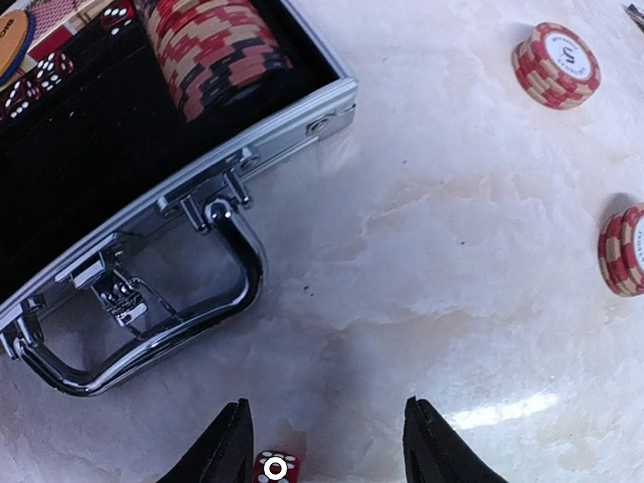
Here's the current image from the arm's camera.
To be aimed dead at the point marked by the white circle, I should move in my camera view down.
